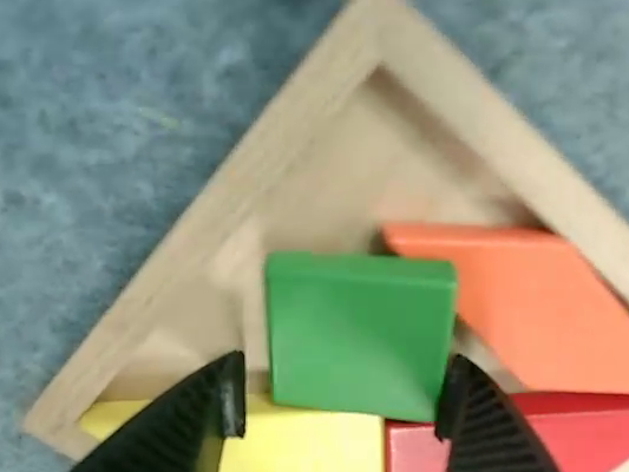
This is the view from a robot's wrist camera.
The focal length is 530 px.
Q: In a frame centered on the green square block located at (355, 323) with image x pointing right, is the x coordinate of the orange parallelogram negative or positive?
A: positive
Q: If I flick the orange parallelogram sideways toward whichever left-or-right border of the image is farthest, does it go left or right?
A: left
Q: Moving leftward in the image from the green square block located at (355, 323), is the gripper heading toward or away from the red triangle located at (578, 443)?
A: away from
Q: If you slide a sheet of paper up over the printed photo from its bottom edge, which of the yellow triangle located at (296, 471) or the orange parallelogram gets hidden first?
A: the yellow triangle
